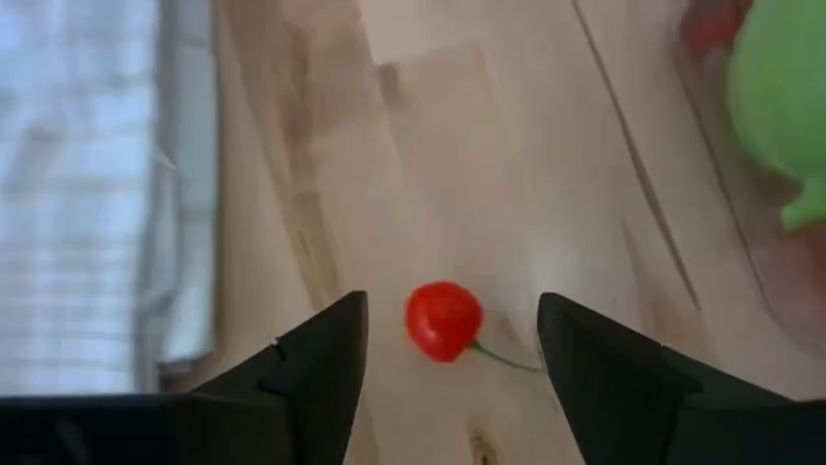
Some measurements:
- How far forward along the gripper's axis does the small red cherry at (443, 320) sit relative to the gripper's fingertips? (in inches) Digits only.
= 0.6
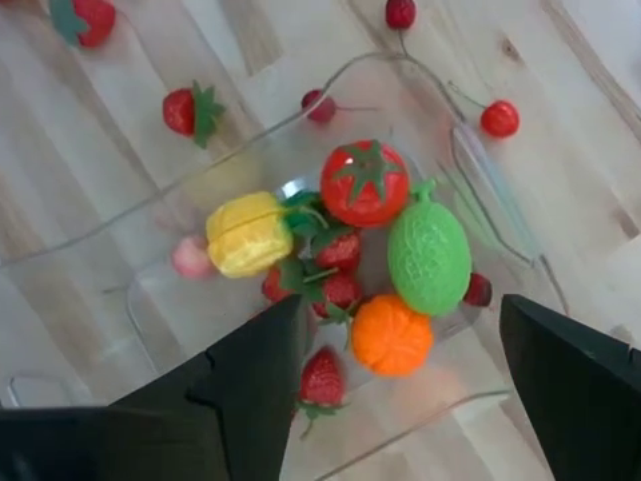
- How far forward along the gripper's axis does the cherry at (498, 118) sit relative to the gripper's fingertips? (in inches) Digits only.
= 7.7
